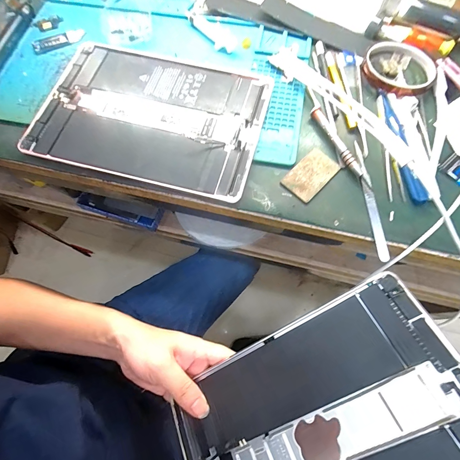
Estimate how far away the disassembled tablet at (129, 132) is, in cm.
31.7
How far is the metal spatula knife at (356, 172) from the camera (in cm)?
29.1
